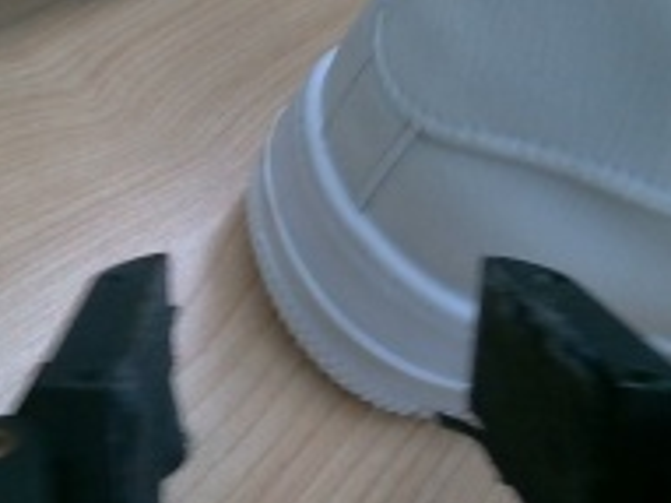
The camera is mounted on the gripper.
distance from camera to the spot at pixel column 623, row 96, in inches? 5.2 inches
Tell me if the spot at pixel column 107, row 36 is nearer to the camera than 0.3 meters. Yes
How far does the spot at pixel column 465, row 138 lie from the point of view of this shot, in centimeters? 14.1 centimeters
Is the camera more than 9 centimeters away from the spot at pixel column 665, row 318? Yes
